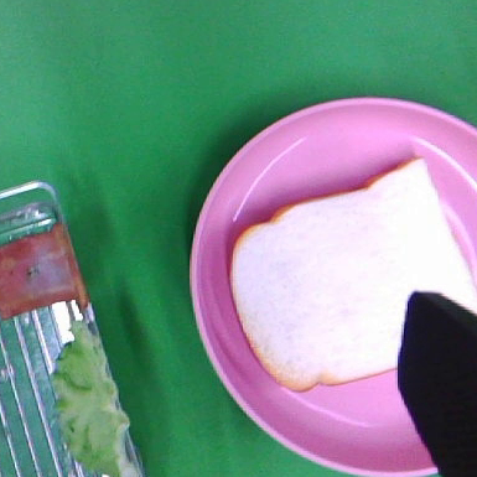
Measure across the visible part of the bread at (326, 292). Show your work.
True size ≈ 12.8 cm
Edge pixels: (241, 325), (456, 244)
Size in pixels = √((456 - 241)² + (325 - 244)²) = 230 px
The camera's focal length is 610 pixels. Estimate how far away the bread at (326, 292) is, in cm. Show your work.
Distance = focal length · true size / size in pixels = 610 · 12.8 / 230 = 33.9 cm
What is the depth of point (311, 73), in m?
0.38
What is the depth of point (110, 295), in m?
0.37
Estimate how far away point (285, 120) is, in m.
0.35
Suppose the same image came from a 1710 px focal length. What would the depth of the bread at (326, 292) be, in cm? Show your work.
Distance = focal length · true size / size in pixels = 1710 · 12.8 / 230 = 95.2 cm
